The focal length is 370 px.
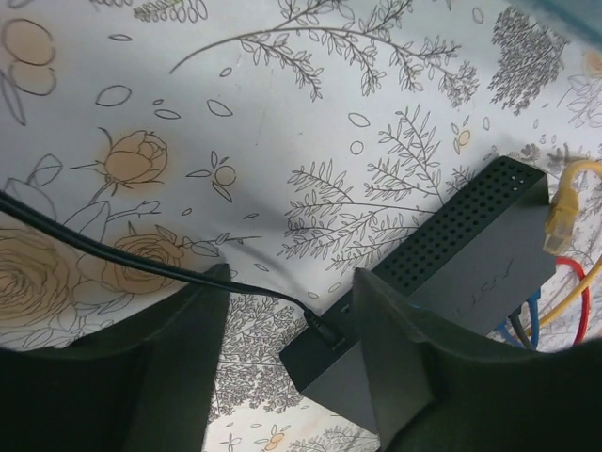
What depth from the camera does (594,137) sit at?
0.741 ft

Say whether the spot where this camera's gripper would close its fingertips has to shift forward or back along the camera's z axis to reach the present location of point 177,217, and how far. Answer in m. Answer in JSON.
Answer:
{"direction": "back", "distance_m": 0.019}

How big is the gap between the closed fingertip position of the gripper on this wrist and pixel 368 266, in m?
0.057

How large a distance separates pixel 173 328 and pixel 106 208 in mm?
56

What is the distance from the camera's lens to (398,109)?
5.89 inches

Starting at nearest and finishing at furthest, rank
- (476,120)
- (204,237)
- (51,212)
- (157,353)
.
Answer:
(157,353) < (51,212) < (204,237) < (476,120)

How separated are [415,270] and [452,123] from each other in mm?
70

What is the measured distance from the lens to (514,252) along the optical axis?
0.651ft

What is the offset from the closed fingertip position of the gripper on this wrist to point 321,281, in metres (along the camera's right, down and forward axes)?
(0.015, 0.007, 0.030)

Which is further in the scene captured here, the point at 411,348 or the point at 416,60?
the point at 416,60

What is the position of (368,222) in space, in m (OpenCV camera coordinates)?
(0.035, -0.003, 0.174)

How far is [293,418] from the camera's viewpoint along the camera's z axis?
0.233 metres

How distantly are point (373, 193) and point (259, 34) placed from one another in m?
0.084

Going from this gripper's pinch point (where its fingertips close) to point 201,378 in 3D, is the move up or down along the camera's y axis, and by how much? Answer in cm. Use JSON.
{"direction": "down", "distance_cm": 2.5}

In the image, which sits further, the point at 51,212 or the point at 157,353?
the point at 51,212

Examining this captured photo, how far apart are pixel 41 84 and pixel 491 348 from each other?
0.122 m

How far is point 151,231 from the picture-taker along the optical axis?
129 millimetres

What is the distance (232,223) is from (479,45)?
12.5cm

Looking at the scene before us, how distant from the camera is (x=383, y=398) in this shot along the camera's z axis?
99mm

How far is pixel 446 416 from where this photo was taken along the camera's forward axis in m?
0.061

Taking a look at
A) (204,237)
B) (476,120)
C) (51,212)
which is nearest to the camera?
(51,212)

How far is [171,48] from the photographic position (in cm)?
10.4

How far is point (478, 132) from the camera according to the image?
6.98 inches

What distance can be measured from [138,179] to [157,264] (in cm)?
3.3

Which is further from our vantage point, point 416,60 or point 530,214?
point 530,214

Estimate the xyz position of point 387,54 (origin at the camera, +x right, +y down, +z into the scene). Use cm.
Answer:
(3.4, -6.4, 13.5)

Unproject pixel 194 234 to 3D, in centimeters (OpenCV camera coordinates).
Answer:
(-3.7, 0.2, 13.6)
